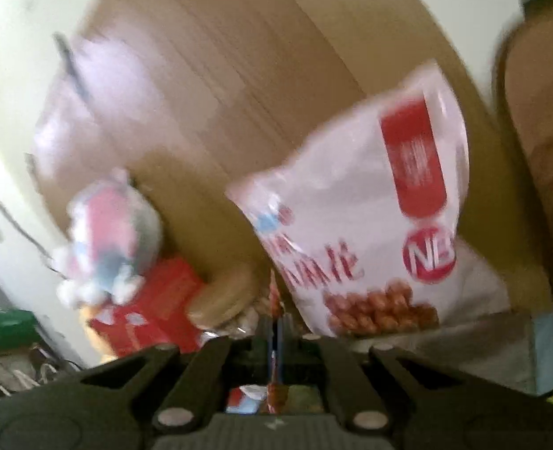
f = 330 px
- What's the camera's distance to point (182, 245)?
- around 0.465 m
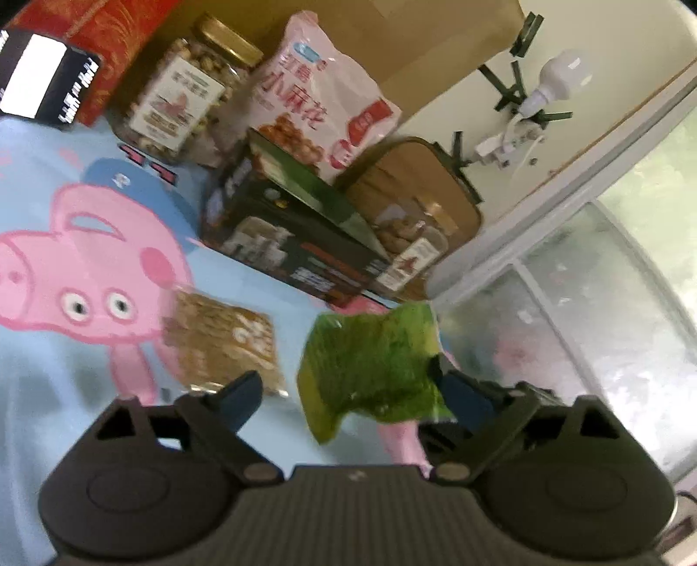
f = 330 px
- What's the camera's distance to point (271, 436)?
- around 0.195 m
